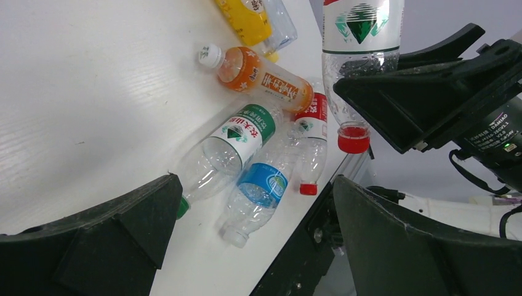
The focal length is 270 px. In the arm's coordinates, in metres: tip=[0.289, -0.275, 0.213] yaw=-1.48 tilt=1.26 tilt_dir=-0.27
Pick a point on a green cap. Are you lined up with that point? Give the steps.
Green cap: pixel (187, 206)
Going straight down, the gripper lands at: (121, 193)
Offset right in the image ≈ 0.057 m
Offset up in the image ≈ -0.013 m
Image right, in the arm's axes = (cos(yaw), sin(yaw)) = (cos(-1.48), sin(-1.48)) = (0.091, -0.996)
Image up, in the arm's axes = (-sin(yaw), cos(yaw)) = (0.996, 0.091)
Move = offset right * image right + offset up * image up = 0.057 * (0.091, -0.996) + (-0.013) * (0.996, 0.091) = (-0.008, -0.058) m
Target = tip + move = (0.289, -0.275) + (-0.008, -0.058) = (0.281, -0.333) m
Length of the move = sqrt((-0.008)^2 + (-0.058)^2) = 0.059 m
Lined up (within 0.02 m)? 0.059 >= 0.02, so no
